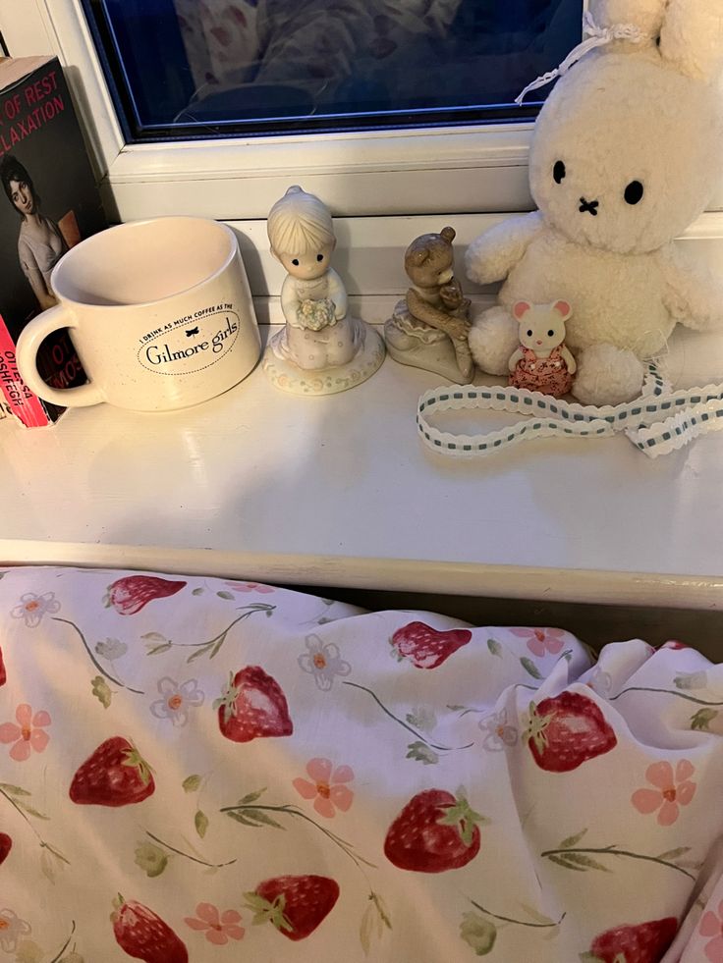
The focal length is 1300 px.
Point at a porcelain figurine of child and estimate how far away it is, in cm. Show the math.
Position in the image: (314, 305)
Edges: (293, 187), (330, 392)
Size in the image = √((330 − 293)² + (392 − 187)²) = 208 px
Real size ≈ 12.1 cm
Depth = focal length × real size / size in the image = 1300 × 12.1 / 208 = 75.6 cm
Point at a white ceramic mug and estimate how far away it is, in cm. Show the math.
Position in the image: (150, 315)
Edges: (19, 358), (247, 284)
Size in the image = √((247 − 19)² + (358 − 284)²) = 240 px
Real size ≈ 14.0 cm
Depth = focal length × real size / size in the image = 1300 × 14.0 / 240 = 75.8 cm
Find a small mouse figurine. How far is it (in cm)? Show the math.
Position in the image: (542, 348)
Edges: (539, 304), (544, 394)
Size in the image = √((544 − 539)² + (394 − 304)²) = 90 px
Real size ≈ 5.0 cm
Depth = focal length × real size / size in the image = 1300 × 5.0 / 90 = 72.2 cm
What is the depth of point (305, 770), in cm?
59.9
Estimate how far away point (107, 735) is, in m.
0.628
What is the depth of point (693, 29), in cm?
63.8
